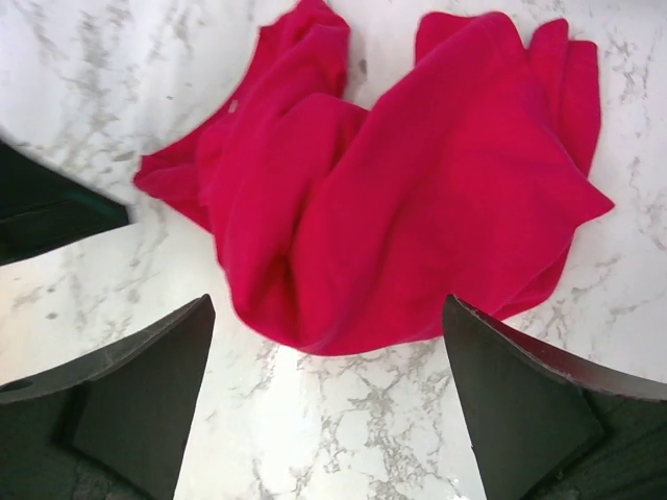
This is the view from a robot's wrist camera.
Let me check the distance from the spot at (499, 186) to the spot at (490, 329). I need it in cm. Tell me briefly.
Looks like 17.8 centimeters.

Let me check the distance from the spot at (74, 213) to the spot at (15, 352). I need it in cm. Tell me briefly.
Looks like 24.3 centimeters.

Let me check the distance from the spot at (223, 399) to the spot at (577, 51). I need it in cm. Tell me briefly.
Looks like 38.1 centimeters.

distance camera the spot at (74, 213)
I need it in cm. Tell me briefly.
24.9 centimeters or so.

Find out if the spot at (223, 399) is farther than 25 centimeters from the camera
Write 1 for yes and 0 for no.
1

